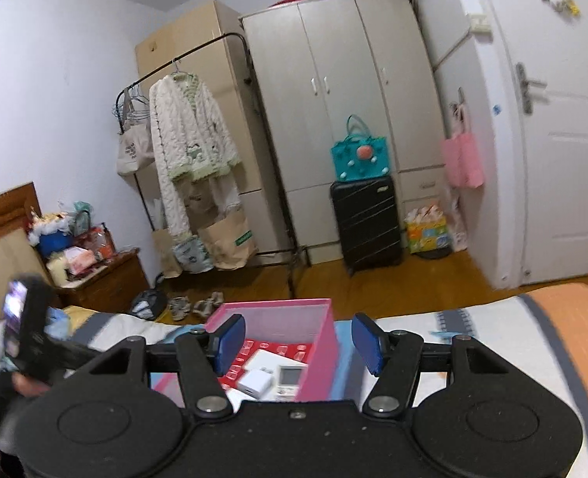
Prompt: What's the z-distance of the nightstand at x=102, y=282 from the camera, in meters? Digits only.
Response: 1.095

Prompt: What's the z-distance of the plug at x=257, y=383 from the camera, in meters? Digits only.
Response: 0.396

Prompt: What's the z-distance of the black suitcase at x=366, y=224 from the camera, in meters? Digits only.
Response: 1.564

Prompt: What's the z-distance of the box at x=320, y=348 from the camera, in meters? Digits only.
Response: 0.370

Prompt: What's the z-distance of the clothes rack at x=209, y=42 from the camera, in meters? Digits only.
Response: 1.508

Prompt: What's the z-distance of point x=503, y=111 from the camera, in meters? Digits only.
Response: 0.879

